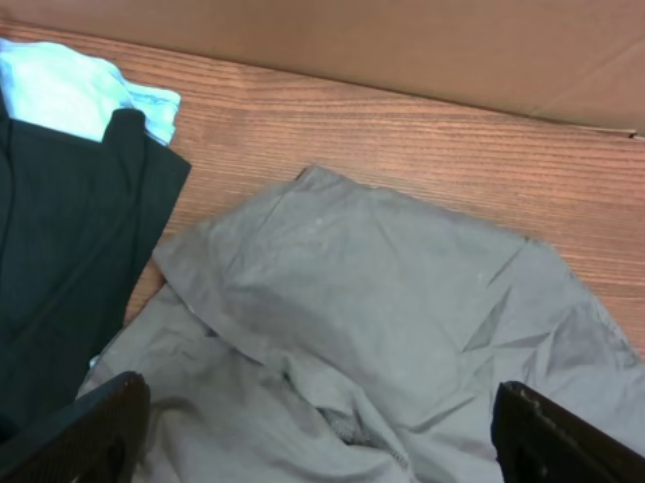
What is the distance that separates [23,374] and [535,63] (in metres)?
0.473

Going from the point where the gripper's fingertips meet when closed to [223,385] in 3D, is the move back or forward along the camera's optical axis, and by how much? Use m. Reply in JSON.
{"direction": "forward", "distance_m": 0.236}

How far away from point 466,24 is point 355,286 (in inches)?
8.79

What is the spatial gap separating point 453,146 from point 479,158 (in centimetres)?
2.9

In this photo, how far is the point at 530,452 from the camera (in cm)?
8.0

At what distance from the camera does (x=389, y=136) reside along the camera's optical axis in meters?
0.420

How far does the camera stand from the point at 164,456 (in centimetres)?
30.6

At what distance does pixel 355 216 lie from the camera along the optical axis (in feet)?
1.241

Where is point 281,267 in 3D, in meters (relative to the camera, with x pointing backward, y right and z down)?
(-0.361, -0.034, 0.022)

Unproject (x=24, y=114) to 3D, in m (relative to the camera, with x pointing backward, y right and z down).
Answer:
(-0.346, -0.238, -0.101)

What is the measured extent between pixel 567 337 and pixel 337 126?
0.291 metres

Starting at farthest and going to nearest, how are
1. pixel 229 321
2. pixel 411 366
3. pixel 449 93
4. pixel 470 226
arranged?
pixel 449 93 → pixel 470 226 → pixel 411 366 → pixel 229 321

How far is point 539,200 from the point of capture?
1.425ft

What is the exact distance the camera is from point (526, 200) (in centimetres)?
43.2

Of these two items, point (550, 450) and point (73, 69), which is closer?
point (550, 450)

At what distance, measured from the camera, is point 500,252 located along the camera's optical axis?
402 millimetres

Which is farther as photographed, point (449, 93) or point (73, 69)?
point (449, 93)

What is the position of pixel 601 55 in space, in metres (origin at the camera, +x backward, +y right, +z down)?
(-0.351, 0.227, -0.151)

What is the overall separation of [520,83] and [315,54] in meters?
0.192

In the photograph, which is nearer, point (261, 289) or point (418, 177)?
point (261, 289)

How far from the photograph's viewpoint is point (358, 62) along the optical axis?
0.389 meters

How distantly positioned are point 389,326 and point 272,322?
0.100 meters

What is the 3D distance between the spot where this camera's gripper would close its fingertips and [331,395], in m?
0.258

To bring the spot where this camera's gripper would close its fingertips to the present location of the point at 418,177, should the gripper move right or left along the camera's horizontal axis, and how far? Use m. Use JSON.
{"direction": "right", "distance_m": 0.092}

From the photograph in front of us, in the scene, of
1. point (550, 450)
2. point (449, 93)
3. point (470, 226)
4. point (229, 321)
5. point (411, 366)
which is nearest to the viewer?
point (550, 450)

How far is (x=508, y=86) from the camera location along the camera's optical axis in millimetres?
408

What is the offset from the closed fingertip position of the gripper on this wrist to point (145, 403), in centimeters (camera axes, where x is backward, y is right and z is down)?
(-0.1, -3.8, 0.2)
